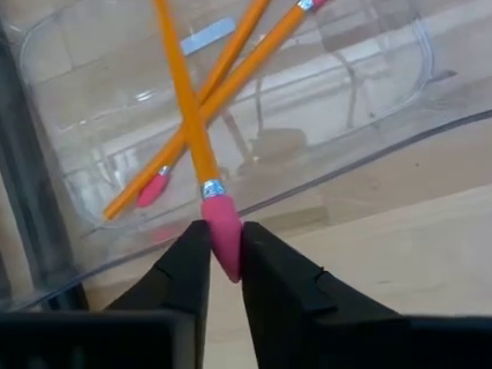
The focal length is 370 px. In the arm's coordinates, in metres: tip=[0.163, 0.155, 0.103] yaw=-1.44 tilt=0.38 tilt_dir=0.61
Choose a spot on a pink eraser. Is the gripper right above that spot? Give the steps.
Pink eraser: pixel (150, 193)
Spot straight below the gripper: (247, 207)
Offset right in the image ≈ -0.061 m
Offset up in the image ≈ 0.008 m
Image right, in the arm's axes = (cos(yaw), sin(yaw)) = (cos(-1.44), sin(-1.44)) = (0.130, -0.991)
Image up, in the arm's axes = (-sin(yaw), cos(yaw)) = (0.991, 0.130)
Move = offset right × image right + offset up × image up = -0.061 × (0.130, -0.991) + 0.008 × (0.991, 0.130) = (0.000, 0.061) m
Goal = tip + move = (0.163, 0.155) + (0.000, 0.061) = (0.163, 0.216) m
Distance to move = √(0.000² + 0.061²) = 0.061 m
Lined up (within 0.02 m)? 0.061 ≥ 0.02, so no
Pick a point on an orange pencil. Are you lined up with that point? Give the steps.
Orange pencil: pixel (225, 221)
Spot straight below the gripper: (247, 207)
Offset right in the image ≈ 0.000 m
Offset up in the image ≈ 0.007 m, ignoring height (the point only appears below the landing spot because of the viewpoint)
Image right, in the arm's axes = (cos(yaw), sin(yaw)) = (cos(-1.44), sin(-1.44)) = (0.130, -0.991)
Image up, in the arm's axes = (-sin(yaw), cos(yaw)) = (0.991, 0.130)
Move = offset right × image right + offset up × image up = 0.000 × (0.130, -0.991) + 0.007 × (0.991, 0.130) = (0.007, 0.001) m
Goal = tip + move = (0.163, 0.155) + (0.007, 0.001) = (0.170, 0.156) m
Distance to move = √(0.007² + 0.001²) = 0.007 m
Lined up (within 0.02 m)? 0.007 < 0.02, so yes
